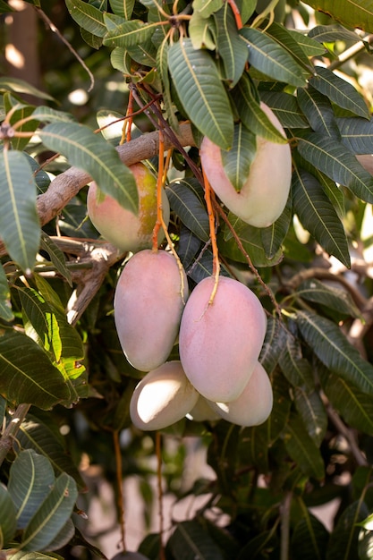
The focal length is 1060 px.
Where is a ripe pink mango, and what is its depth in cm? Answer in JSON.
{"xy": [221, 338], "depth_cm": 102.1}
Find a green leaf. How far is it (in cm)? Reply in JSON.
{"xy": [201, 92], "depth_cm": 97.9}
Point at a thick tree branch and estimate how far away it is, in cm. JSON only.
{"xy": [81, 177], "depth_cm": 111.5}
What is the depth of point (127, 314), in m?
1.06
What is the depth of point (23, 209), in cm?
91.1
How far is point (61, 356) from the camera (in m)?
1.19
